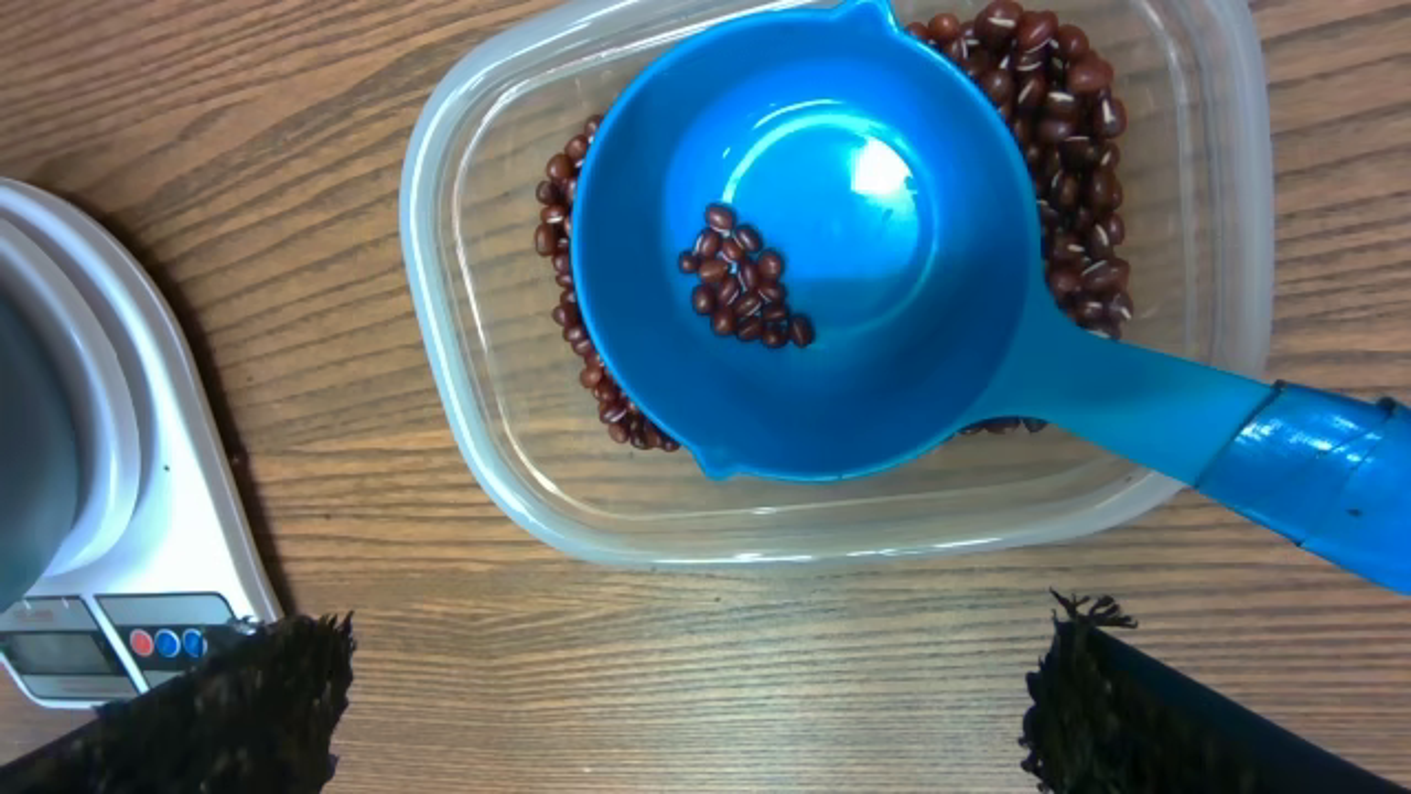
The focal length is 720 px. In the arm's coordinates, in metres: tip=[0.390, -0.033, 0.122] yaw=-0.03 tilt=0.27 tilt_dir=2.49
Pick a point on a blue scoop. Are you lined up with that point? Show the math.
Blue scoop: pixel (801, 120)
Spot straight below the gripper: (761, 489)
Error right in the picture ≈ 0.003 m
Error up in the picture ≈ 0.075 m
Picture right, in the arm's axes = (cos(yaw), sin(yaw)) = (cos(-0.03), sin(-0.03)) = (1.000, -0.030)
Picture up, in the arm's axes = (-sin(yaw), cos(yaw)) = (0.030, 1.000)
Move = error right × picture right + error up × picture up = 0.003 × (1.000, -0.030) + 0.075 × (0.030, 1.000) = (0.005, 0.075) m
New position = tip + move = (0.390, -0.033) + (0.005, 0.075) = (0.395, 0.042) m
Length of the move = √(0.005² + 0.075²) = 0.075 m
Lined up (within 0.02 m)? 0.075 ≥ 0.02, so no
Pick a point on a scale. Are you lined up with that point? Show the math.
Scale: pixel (155, 574)
Spot straight below the gripper: (761, 489)
Error right in the picture ≈ -0.239 m
Error up in the picture ≈ -0.081 m
Picture right, in the arm's axes = (cos(yaw), sin(yaw)) = (cos(-0.03), sin(-0.03)) = (1.000, -0.030)
Picture up, in the arm's axes = (-sin(yaw), cos(yaw)) = (0.030, 1.000)
Move = error right × picture right + error up × picture up = -0.239 × (1.000, -0.030) + (-0.081) × (0.030, 1.000) = (-0.241, -0.074) m
New position = tip + move = (0.390, -0.033) + (-0.241, -0.074) = (0.149, -0.107) m
Length of the move = √((-0.241)² + (-0.074)²) = 0.252 m
Lined up (within 0.02 m)? 0.252 ≥ 0.02, so no
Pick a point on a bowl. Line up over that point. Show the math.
Bowl: pixel (468, 274)
Spot straight below the gripper: (761, 489)
Error right in the picture ≈ -0.067 m
Error up in the picture ≈ 0.041 m
Picture right, in the arm's axes = (cos(yaw), sin(yaw)) = (cos(-0.03), sin(-0.03)) = (1.000, -0.030)
Picture up, in the arm's axes = (-sin(yaw), cos(yaw)) = (0.030, 1.000)
Move = error right × picture right + error up × picture up = -0.067 × (1.000, -0.030) + 0.041 × (0.030, 1.000) = (-0.066, 0.043) m
New position = tip + move = (0.390, -0.033) + (-0.066, 0.043) = (0.324, 0.010) m
Length of the move = √((-0.066)² + 0.043²) = 0.079 m
Lined up to begin with (within 0.02 m)? 0.079 ≥ 0.02, so no
